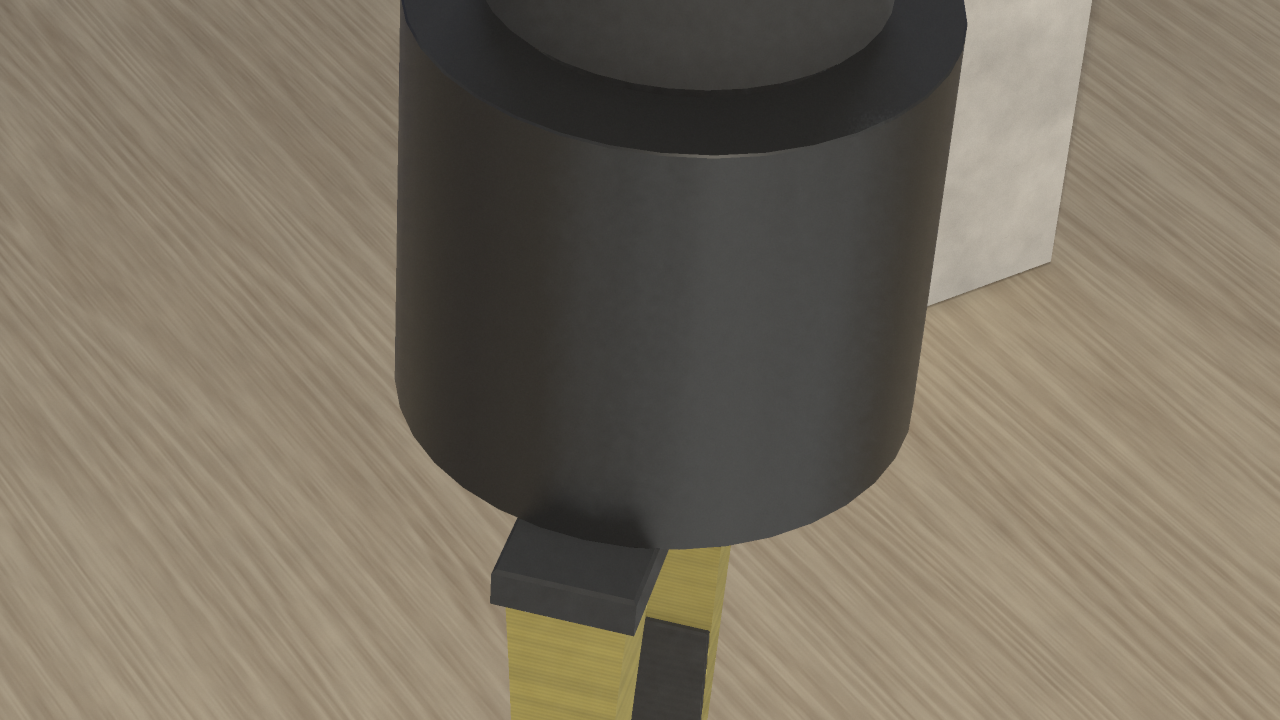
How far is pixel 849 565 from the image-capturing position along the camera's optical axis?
6.659 feet

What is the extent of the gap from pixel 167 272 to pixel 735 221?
1.900 m

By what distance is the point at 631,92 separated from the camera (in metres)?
0.376

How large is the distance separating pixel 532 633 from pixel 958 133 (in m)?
1.785

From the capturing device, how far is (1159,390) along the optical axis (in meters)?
2.192

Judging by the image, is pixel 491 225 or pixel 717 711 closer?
pixel 491 225

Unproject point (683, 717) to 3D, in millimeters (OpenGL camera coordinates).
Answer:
(7, -56, -506)

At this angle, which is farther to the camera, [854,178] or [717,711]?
[717,711]

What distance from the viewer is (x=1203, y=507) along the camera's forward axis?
2094mm

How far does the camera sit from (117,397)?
2.127m

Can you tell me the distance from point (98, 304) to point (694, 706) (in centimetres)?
174.9

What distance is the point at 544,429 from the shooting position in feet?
1.298

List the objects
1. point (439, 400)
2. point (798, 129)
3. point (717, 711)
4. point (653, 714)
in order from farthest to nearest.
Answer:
point (717, 711) > point (653, 714) > point (439, 400) > point (798, 129)

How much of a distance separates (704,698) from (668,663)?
1.0 centimetres

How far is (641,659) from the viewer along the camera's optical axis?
1.642 ft

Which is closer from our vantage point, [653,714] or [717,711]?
[653,714]

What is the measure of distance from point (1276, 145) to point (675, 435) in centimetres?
211.6

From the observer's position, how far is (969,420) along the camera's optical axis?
2155 millimetres

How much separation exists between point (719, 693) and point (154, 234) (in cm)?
59.9

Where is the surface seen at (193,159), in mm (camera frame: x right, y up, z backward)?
(-328, 147, -2355)

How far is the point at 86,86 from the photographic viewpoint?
7.959 ft

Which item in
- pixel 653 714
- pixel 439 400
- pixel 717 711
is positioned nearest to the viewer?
pixel 439 400

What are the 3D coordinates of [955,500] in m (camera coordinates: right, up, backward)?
(0.205, -0.091, -2.087)
